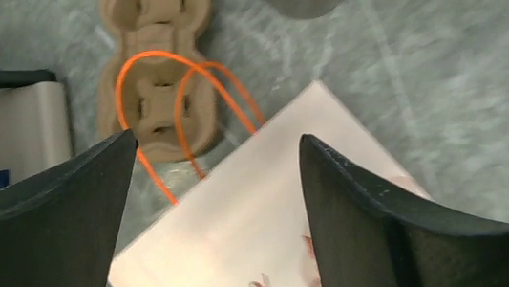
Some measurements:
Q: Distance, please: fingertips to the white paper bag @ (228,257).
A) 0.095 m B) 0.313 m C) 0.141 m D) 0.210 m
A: C) 0.141 m
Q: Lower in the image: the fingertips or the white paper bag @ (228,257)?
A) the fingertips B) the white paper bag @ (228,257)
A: B) the white paper bag @ (228,257)
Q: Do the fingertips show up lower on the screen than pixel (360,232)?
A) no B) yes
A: A) no
